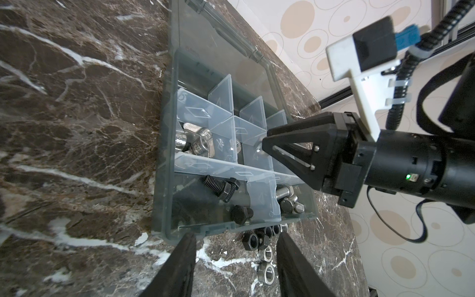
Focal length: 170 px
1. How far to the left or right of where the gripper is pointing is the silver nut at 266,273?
0.045 metres right or so.
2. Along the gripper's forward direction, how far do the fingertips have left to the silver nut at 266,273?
Estimated 0.074 metres.
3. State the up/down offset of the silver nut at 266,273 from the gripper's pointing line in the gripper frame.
Shift 0.166 metres down to line up.
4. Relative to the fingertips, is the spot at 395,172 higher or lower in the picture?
In the picture, the spot at 395,172 appears higher than the fingertips.
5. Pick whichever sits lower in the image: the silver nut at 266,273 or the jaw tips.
The silver nut at 266,273 is lower in the image.
